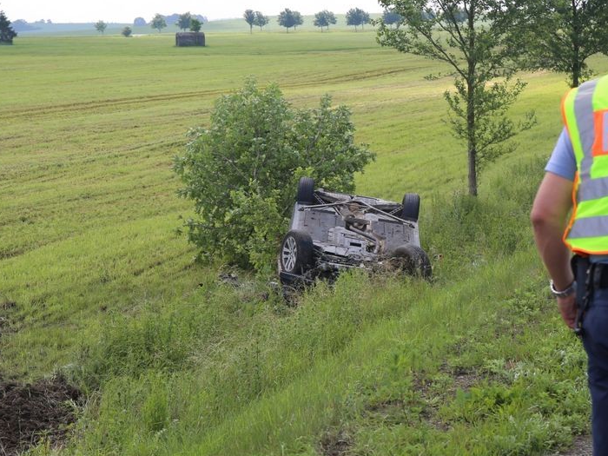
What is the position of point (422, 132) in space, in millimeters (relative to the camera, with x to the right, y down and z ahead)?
(4033, -3253, 32763)

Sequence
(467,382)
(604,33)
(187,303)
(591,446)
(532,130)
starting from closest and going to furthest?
(591,446) < (467,382) < (187,303) < (604,33) < (532,130)

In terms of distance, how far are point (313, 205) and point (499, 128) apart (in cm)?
568

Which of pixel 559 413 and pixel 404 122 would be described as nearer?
pixel 559 413

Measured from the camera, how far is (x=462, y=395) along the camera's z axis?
219 inches

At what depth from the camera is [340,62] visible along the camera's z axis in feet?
250

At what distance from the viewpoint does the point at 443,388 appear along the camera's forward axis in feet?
19.3

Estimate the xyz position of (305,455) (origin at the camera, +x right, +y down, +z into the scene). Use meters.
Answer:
(0.01, 1.15, 4.80)

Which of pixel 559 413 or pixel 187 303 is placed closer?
pixel 559 413

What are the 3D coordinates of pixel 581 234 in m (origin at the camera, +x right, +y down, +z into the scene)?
(0.87, 0.02, 3.04)

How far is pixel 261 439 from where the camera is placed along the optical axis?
5.33 metres

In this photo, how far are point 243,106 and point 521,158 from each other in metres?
11.1

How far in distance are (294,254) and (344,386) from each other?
6.28 m

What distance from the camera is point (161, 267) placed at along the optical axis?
15.7 m

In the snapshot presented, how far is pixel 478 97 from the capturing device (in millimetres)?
17304

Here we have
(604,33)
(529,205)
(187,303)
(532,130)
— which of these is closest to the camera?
(187,303)

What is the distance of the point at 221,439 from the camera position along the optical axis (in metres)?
5.64

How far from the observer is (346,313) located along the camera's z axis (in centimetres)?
955

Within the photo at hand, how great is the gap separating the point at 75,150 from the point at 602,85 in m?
28.8

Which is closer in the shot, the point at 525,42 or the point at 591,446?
the point at 591,446

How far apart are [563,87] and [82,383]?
41.8 meters

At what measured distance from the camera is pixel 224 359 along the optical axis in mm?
9173

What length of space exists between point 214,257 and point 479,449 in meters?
11.5
